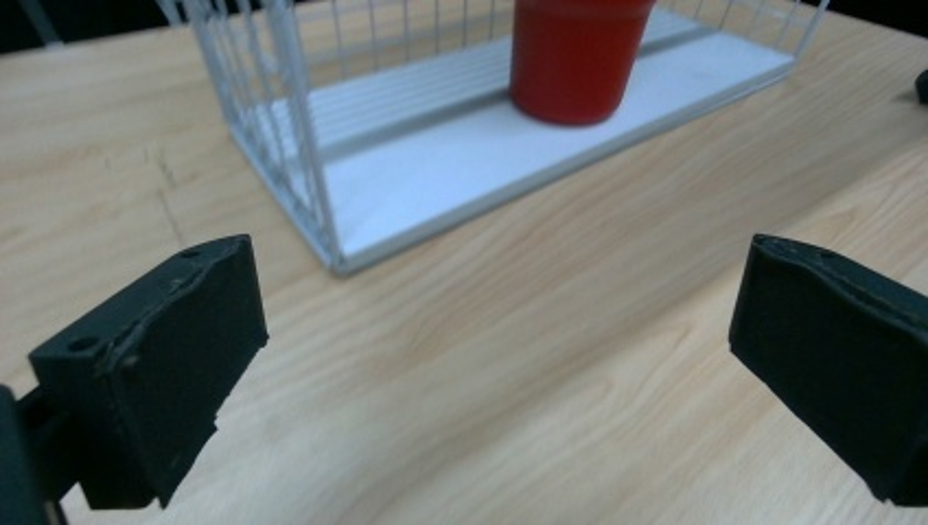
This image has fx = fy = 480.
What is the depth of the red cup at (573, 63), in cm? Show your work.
Physical size ≈ 6.8 cm
Edges: (513, 63), (633, 63)
Size in pixels = 633 - 513 = 120 px
Depth = focal length * physical size / size in pixels = 480 * 6.8 / 120 = 27.2 cm
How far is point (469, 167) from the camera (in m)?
0.257
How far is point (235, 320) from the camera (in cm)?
8.1
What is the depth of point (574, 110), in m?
0.278
